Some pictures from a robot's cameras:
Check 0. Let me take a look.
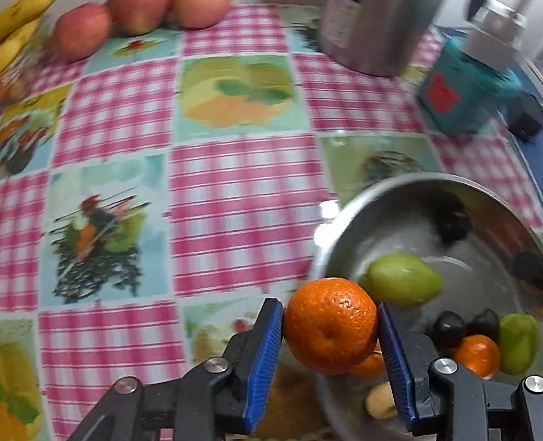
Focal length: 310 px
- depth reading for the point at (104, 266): 0.202 m
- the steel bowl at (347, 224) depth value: 0.193 m
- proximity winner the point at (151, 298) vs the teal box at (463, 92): the point at (151, 298)
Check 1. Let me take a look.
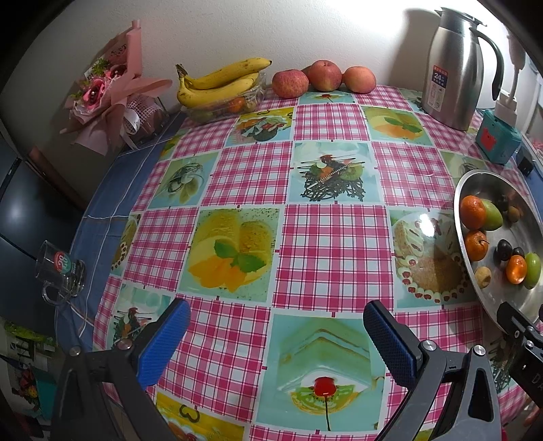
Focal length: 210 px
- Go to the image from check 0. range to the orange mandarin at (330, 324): 0.104 m
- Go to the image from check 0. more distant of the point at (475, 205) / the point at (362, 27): the point at (362, 27)
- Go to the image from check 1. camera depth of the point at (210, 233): 0.257 m
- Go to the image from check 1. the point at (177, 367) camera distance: 0.180 m
